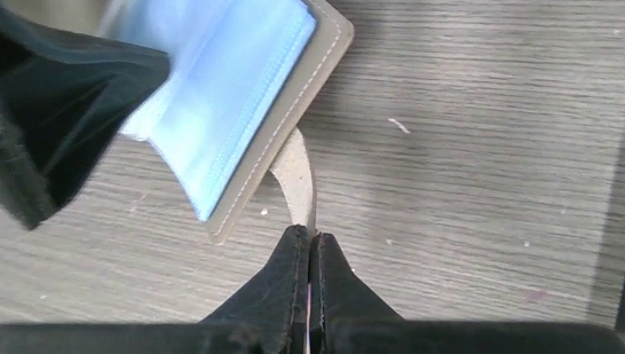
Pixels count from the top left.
1. How far off is the spot at column 218, row 125 from whoever took this picture?
a: 8.2 inches
b: 16.6 inches
a
2. For this image, determine the depth of the spot at column 560, row 234.
a: 14.6 inches
b: 7.6 inches
b
3. Find the real distance, not the image one, between the spot at column 133, row 163 and the spot at column 97, row 99.
a: 6.8 inches
b: 3.5 inches
b
